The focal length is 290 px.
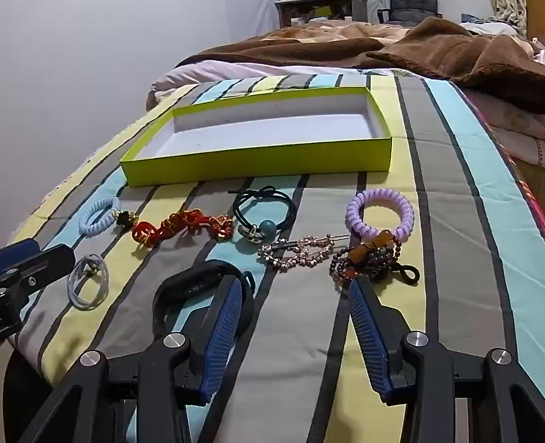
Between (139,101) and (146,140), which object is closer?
(146,140)

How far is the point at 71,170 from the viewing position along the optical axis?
114.2cm

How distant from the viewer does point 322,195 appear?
0.241 metres

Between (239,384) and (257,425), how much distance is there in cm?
2.5

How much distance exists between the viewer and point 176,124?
15.66 inches

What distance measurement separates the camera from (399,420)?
106 millimetres

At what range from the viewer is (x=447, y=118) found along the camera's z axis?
0.312 meters

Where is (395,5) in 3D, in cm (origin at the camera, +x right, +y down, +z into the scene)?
(103.6, -188.3, 186.7)

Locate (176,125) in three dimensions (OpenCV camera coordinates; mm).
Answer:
(-143, -140, 398)

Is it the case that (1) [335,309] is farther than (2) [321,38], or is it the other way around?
(2) [321,38]

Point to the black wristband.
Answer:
(200, 288)

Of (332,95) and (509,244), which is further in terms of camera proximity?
(332,95)

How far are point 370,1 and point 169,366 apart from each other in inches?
117.20

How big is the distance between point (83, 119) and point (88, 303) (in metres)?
1.321

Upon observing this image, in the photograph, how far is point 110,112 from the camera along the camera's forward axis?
4.071 ft

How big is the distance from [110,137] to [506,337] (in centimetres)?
159.2

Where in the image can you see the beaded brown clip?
(367, 260)

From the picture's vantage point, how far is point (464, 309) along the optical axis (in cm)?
13.9

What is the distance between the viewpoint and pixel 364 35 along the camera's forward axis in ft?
3.469
